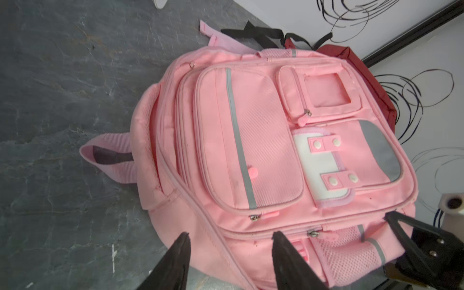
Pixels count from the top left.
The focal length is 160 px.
Hooking the pink strap seen at x=121, y=171 and towing it rightward across the picture would take it which way, away from the centre or toward the centre?
toward the centre
To approach the pink strap seen at x=121, y=171, should a gripper at the image's centre head right or left in the picture?
left
